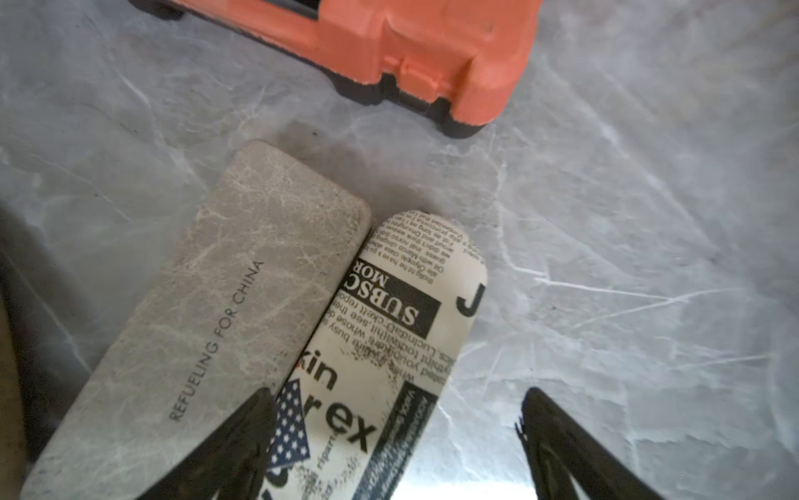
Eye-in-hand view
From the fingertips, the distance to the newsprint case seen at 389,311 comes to 3 cm.
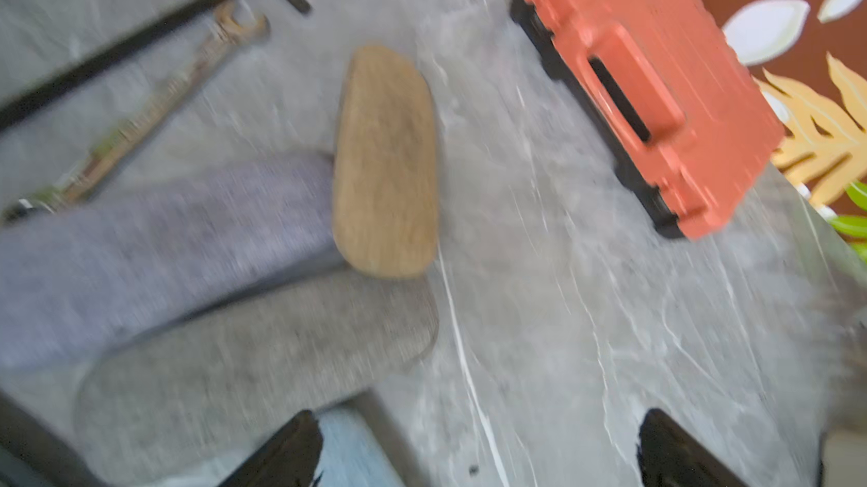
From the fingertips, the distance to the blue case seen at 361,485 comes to 11 cm.
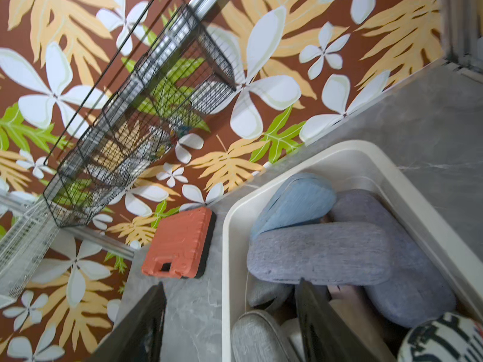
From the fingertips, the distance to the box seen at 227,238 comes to 22 cm.
